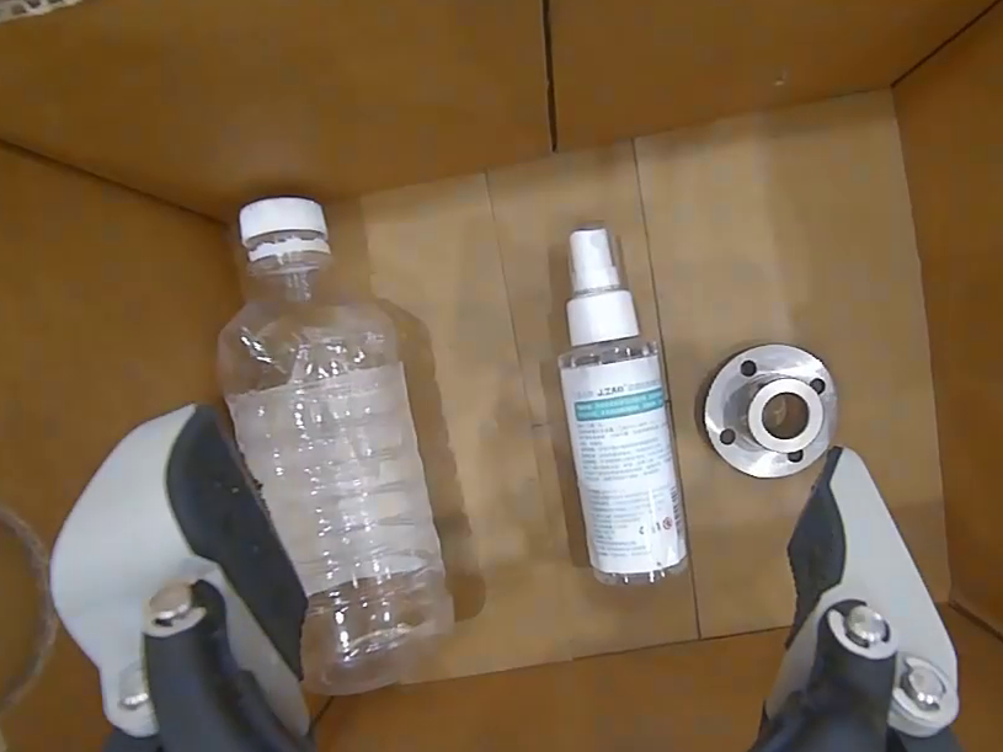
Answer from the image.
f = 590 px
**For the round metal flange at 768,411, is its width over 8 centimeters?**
nope

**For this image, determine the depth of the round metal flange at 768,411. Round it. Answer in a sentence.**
The round metal flange at 768,411 appears at a camera distance of 25 centimeters.

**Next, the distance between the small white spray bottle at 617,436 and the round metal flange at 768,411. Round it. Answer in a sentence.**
A straight line from the small white spray bottle at 617,436 to the round metal flange at 768,411 would be 7 centimeters long.

